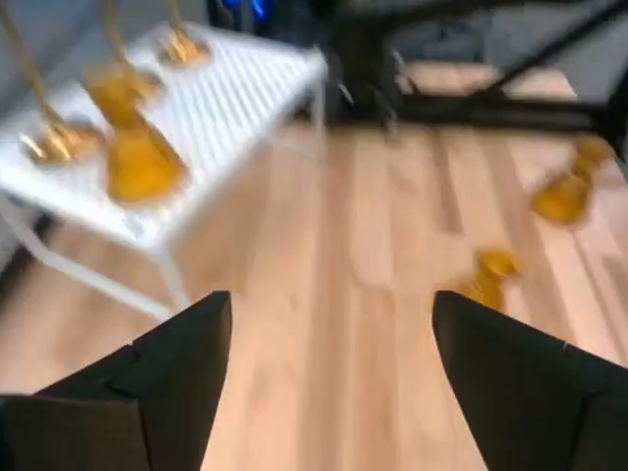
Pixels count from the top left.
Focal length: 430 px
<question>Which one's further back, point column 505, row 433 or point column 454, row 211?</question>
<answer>Point column 454, row 211.</answer>
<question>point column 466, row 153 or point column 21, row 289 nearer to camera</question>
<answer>Point column 21, row 289.</answer>
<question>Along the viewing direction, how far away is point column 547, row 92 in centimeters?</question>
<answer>72.9 cm.</answer>
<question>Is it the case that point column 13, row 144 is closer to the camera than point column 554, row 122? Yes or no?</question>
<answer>Yes.</answer>
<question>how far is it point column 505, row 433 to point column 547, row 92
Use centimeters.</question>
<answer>79.5 cm.</answer>
